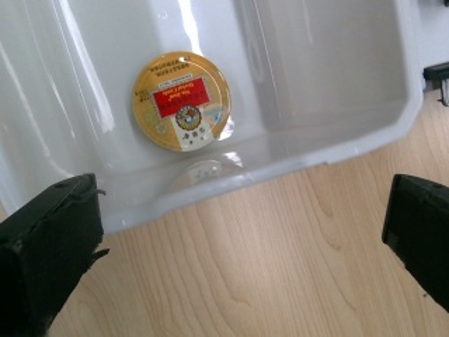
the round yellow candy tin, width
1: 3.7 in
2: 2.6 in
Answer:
2
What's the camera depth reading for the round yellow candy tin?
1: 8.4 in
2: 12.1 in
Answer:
1
